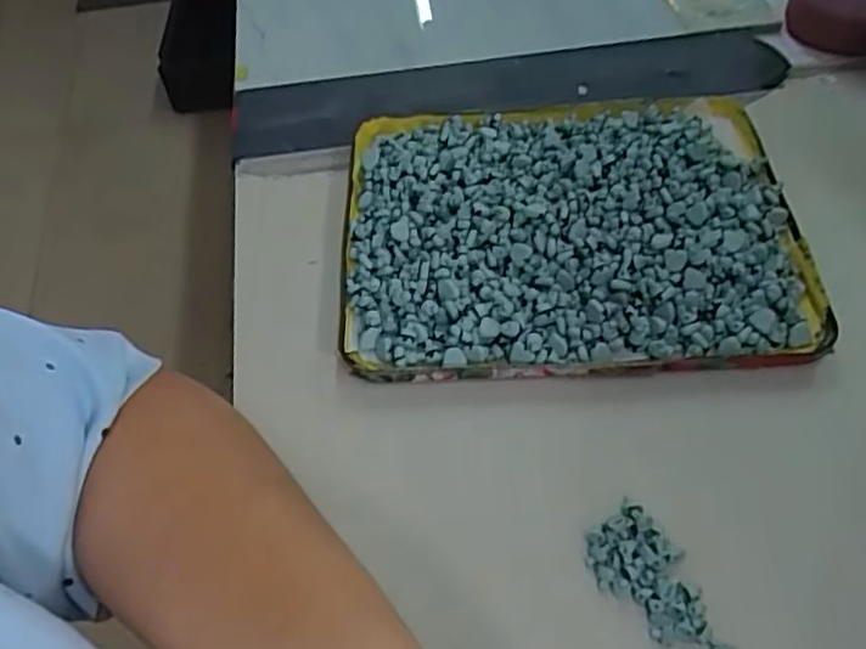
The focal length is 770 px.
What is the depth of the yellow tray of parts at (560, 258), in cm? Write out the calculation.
Endpoints: (341, 264), (806, 239)
True size ~ 26.2 cm
Apparent size = sqrt((806 - 341)**2 + (264 - 239)**2) = 466 px
Distance from the camera = focal length * true size / apparent size = 770 * 26.2 / 466 = 43.3 cm
